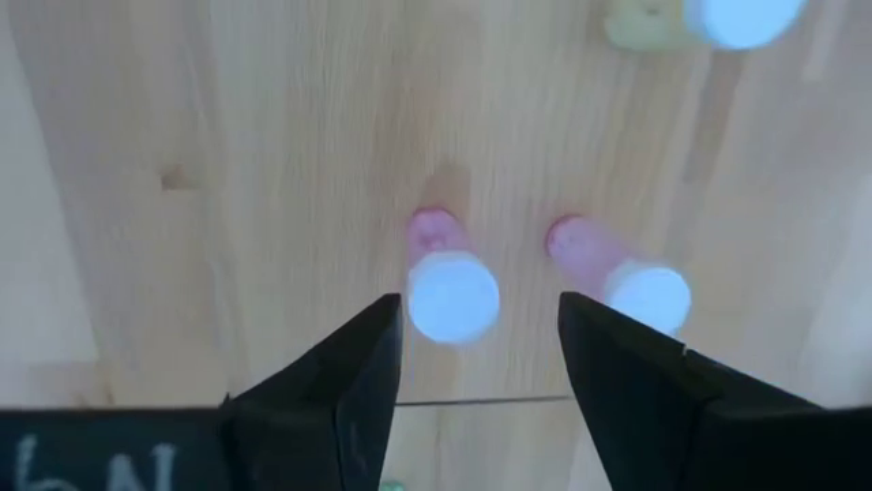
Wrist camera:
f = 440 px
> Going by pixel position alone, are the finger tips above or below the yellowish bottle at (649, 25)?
Below
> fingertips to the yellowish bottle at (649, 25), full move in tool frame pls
5.6 centimeters right; 7.1 centimeters up; 5.7 centimeters forward
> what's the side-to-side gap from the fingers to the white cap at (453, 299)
0.6 centimeters left
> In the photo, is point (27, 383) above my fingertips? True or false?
False
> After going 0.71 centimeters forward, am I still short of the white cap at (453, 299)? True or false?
True
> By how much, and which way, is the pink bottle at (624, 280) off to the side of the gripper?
4.8 centimeters right
